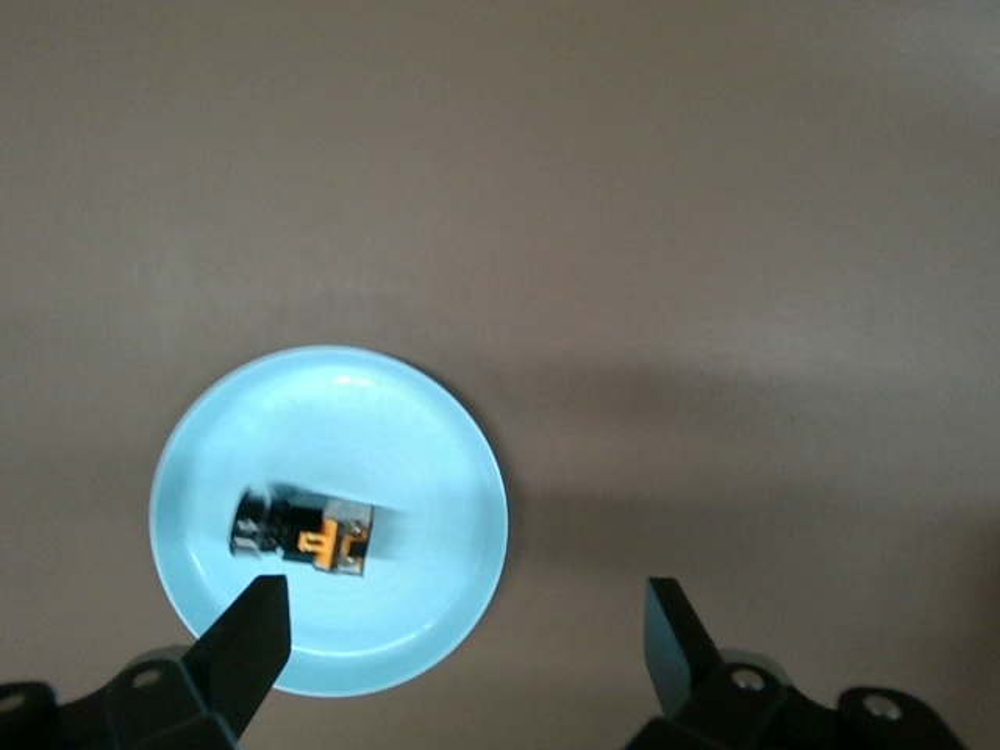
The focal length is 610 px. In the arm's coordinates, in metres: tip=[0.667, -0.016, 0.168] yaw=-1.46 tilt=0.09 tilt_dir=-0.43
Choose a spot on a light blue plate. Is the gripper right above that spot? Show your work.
Light blue plate: at (392, 453)
Going straight down, the gripper lands at: (473, 493)
Gap right in the picture ≈ -0.043 m
Gap up in the picture ≈ 0.022 m
Picture right, in the arm's axes = (cos(yaw), sin(yaw)) = (cos(-1.46), sin(-1.46)) = (0.111, -0.994)
Picture up, in the arm's axes = (-sin(yaw), cos(yaw)) = (0.994, 0.111)
Move = gap right × picture right + gap up × picture up = -0.043 × (0.111, -0.994) + 0.022 × (0.994, 0.111) = (0.017, 0.045) m
New position = tip + move = (0.667, -0.016) + (0.017, 0.045) = (0.684, 0.029) m
Distance to move = √(0.017² + 0.045²) = 0.048 m
Lined up (within 0.02 m)? 0.048 ≥ 0.02, so no
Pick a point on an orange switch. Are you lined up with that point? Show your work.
Orange switch: at (307, 539)
Going straight down, the gripper lands at: (473, 493)
Gap right in the picture ≈ -0.082 m
Gap up in the picture ≈ -0.016 m
Picture right, in the arm's axes = (cos(yaw), sin(yaw)) = (cos(-1.46), sin(-1.46)) = (0.111, -0.994)
Picture up, in the arm's axes = (-sin(yaw), cos(yaw)) = (0.994, 0.111)
Move = gap right × picture right + gap up × picture up = -0.082 × (0.111, -0.994) + (-0.016) × (0.994, 0.111) = (-0.025, 0.080) m
New position = tip + move = (0.667, -0.016) + (-0.025, 0.080) = (0.642, 0.064) m
Distance to move = √((-0.025)² + 0.080²) = 0.084 m
Lined up (within 0.02 m)? 0.084 ≥ 0.02, so no
